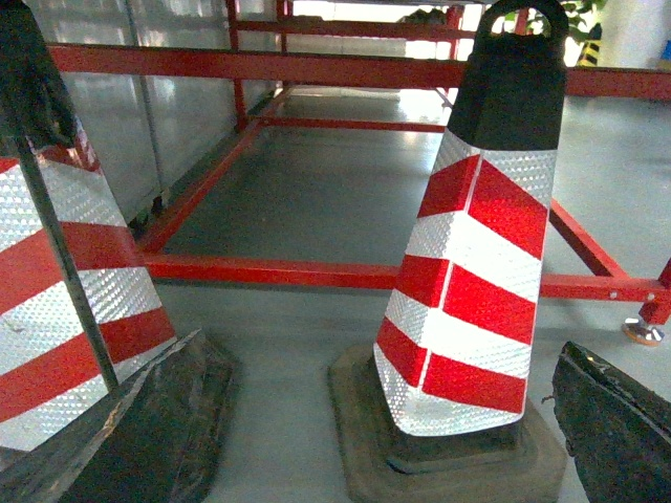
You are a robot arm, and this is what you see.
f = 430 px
<question>Measured from the camera, is the spot at pixel [471, 294] farther than the spot at pixel [157, 34]?</question>
<answer>No</answer>
<question>I want to know how far the spot at pixel [401, 466] is from the camera. Measure in m.</question>
<answer>0.640 m</answer>
<question>how far away is the spot at pixel [392, 396] from the camera in this shot
Measure in m.</question>
<answer>0.649 m</answer>
